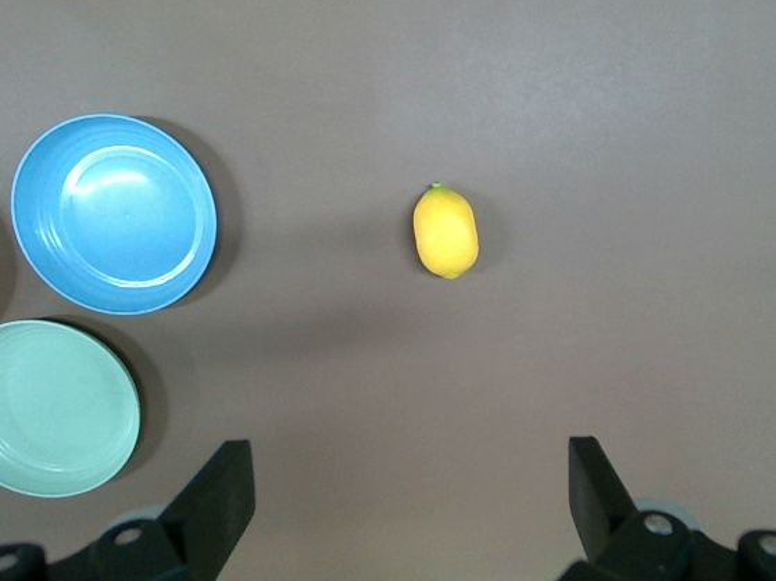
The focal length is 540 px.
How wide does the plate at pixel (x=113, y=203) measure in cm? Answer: about 20 centimeters
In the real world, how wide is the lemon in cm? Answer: about 6 centimeters
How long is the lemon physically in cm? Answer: about 9 centimeters
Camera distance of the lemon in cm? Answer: about 49 centimeters
